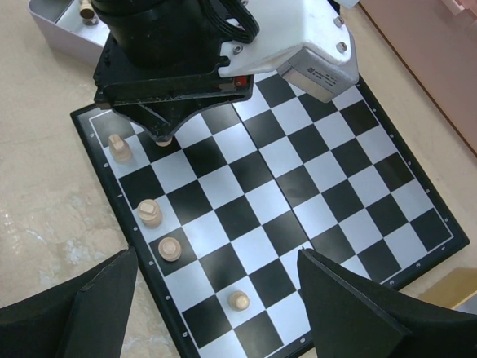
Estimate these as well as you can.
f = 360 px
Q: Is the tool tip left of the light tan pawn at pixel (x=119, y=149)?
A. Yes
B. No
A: B.
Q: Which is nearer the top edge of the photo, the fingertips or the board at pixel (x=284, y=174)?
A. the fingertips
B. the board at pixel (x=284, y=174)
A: B.
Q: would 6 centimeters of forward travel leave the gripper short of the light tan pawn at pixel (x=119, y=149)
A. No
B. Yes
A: B.
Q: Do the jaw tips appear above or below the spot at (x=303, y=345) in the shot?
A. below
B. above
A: B.
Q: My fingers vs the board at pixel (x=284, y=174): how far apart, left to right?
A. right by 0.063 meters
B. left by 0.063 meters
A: A.
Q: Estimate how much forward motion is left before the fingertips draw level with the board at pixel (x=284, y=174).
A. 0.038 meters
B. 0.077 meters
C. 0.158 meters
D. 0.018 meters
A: C.
